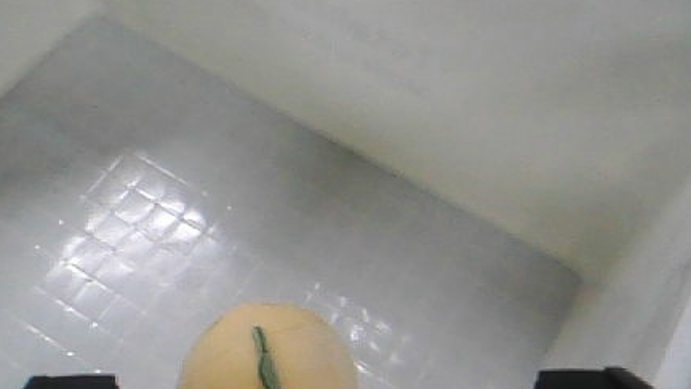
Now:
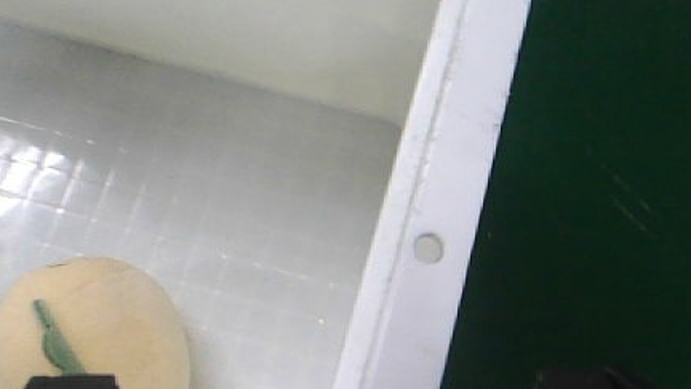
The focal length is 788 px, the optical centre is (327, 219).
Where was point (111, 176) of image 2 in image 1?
[310, 247]
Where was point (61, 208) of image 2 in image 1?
[260, 263]
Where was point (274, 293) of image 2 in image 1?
out of view
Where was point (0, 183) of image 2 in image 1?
[213, 227]
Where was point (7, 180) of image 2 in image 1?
[219, 226]
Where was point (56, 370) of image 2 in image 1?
out of view
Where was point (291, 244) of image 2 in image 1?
[459, 352]
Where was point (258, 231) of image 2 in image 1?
[430, 332]
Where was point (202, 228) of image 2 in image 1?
[380, 314]
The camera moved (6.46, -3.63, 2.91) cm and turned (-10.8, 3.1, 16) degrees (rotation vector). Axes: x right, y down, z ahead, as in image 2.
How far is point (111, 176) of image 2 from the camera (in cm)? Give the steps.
Same point in image 1: (310, 247)
Lens distortion: small
With the camera's turn undone = (310, 247) rotated by (10.8, -3.1, -16) degrees = (255, 109)
Parallax in x = 255 - 111 = 144 px
Pixels from centre = 255 - 327 = -72 px
Depth = (focal length × move right - pixels from centre × move ahead) / parallax = (788 × 6.46 - (-72) × 2.91) / 144 = (5090.48 - (-209.52)) / 144 = 5300 / 144 = 36.8 cm
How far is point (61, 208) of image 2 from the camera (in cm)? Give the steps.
Same point in image 1: (260, 263)
Lens distortion: small
With the camera's turn undone = (260, 263) rotated by (10.8, -3.1, -16) degrees = (211, 139)
Parallax in x = 211 - 61 = 150 px
Pixels from centre = 211 - 327 = -116 px
Depth = (focal length × move right - pixels from centre × move ahead) / parallax = (788 × 6.46 - (-116) × 2.91) / 150 = (5090.48 - (-337.56)) / 150 = 5428.04 / 150 = 36.2 cm
